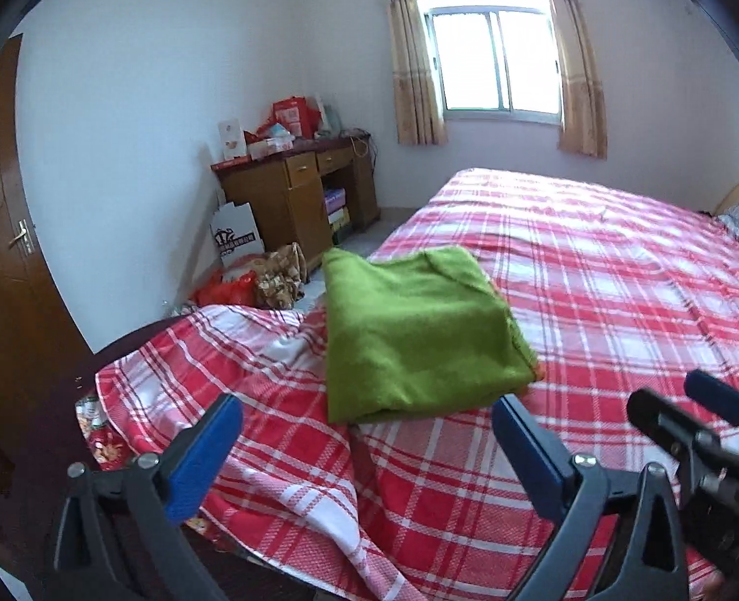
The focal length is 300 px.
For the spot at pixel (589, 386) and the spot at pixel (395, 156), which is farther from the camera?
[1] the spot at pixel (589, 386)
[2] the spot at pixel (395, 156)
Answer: 2
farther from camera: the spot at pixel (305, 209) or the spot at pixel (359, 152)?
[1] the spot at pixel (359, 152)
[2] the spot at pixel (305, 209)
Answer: 1
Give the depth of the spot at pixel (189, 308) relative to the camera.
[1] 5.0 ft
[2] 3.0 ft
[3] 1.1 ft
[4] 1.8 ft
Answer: 1
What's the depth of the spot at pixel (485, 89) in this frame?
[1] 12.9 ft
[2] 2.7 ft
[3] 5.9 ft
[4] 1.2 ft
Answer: 3
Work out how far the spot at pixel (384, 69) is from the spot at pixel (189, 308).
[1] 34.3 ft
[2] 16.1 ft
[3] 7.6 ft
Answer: 3
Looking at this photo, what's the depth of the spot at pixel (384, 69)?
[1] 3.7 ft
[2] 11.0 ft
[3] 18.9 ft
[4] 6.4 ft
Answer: 4
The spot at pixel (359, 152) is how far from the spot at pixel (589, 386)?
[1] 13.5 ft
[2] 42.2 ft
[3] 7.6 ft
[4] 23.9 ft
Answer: 3
